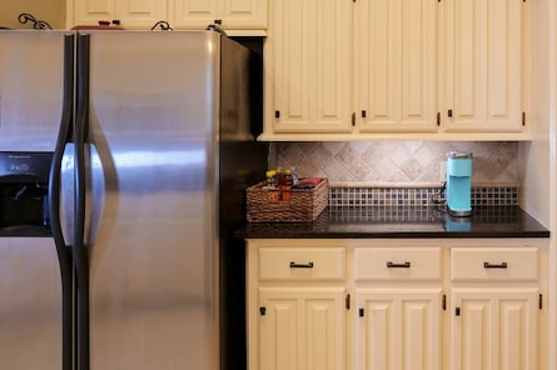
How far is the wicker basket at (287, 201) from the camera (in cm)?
233.6
